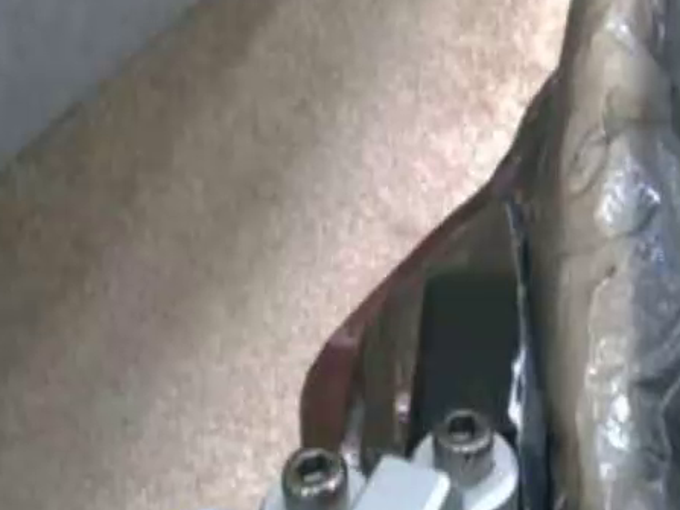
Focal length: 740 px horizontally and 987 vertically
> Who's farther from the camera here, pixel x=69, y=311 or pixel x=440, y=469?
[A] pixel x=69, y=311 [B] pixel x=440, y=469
[A]
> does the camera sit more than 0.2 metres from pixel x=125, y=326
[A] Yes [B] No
[A]
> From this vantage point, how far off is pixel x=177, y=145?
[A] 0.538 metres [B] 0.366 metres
[B]
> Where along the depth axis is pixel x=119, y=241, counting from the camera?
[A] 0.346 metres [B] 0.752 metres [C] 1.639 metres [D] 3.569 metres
[A]
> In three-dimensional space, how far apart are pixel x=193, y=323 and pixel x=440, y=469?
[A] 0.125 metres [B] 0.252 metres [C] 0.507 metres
[B]
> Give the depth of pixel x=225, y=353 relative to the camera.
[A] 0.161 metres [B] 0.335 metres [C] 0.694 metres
[B]
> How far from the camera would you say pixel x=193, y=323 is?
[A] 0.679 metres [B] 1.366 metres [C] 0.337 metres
[C]
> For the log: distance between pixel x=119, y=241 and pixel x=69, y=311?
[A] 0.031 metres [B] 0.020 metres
[A]
